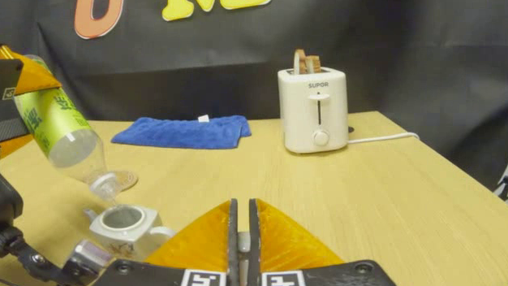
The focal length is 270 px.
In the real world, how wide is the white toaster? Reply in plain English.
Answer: Around 0.127 metres, I'd say.
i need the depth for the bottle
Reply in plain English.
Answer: Around 0.192 metres.
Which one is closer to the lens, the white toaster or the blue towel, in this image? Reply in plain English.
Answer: That's the white toaster.
